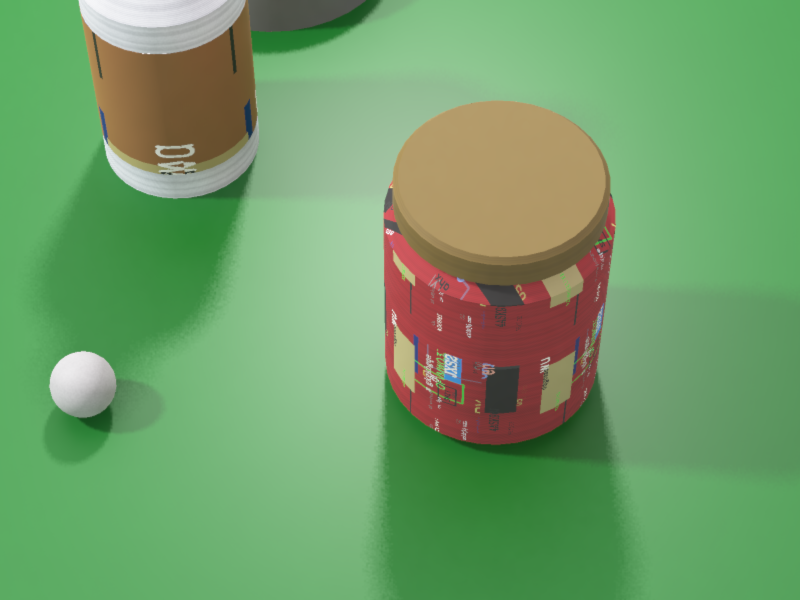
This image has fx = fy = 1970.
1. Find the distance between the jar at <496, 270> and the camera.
Around 0.666 m.
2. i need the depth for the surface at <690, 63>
Around 0.874 m.
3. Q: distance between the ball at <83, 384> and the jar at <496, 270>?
Around 0.174 m.
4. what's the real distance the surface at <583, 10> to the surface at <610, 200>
Around 0.215 m.
